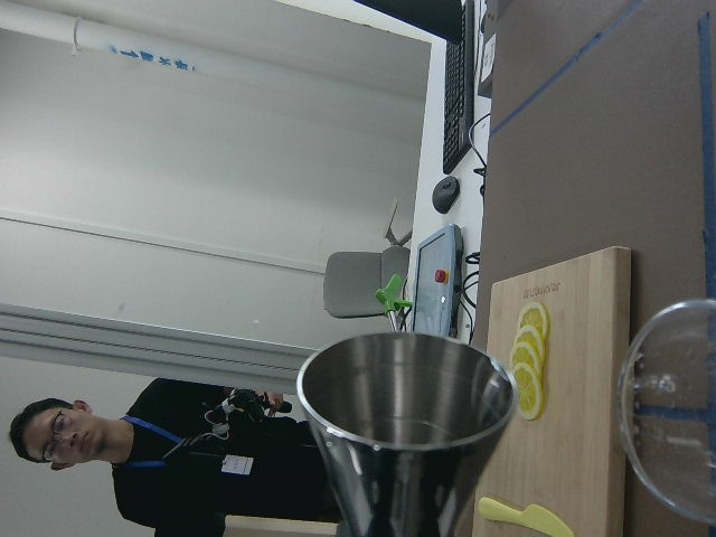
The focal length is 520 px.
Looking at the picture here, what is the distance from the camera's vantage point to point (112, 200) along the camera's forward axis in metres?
2.53

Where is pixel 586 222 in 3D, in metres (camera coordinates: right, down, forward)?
(0.239, -0.052, 0.544)

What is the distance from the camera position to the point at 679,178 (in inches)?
16.94

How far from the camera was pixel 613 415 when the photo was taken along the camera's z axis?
0.44 m

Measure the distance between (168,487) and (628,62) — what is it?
148.5cm

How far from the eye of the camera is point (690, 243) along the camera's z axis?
40.8 centimetres

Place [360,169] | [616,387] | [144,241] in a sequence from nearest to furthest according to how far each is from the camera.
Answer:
[616,387] → [144,241] → [360,169]

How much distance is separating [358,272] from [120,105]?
1506mm

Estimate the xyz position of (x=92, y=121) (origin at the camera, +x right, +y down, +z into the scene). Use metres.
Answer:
(-1.318, -0.744, 2.573)

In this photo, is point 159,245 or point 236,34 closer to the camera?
point 236,34

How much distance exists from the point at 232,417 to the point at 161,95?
1.99m

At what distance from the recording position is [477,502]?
63.2cm

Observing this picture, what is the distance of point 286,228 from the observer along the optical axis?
2.70 meters

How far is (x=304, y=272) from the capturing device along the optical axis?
2675 mm

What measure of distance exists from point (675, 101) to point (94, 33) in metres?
2.49

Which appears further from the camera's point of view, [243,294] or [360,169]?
[360,169]

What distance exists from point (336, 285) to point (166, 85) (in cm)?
145.0

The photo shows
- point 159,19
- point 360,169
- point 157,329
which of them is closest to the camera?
point 157,329

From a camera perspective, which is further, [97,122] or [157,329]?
[97,122]

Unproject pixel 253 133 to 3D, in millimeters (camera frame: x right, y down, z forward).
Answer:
(-553, -726, 2742)

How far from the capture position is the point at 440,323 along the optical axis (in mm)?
1108

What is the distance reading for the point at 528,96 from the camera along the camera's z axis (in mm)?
718

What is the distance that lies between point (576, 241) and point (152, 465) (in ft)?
4.46
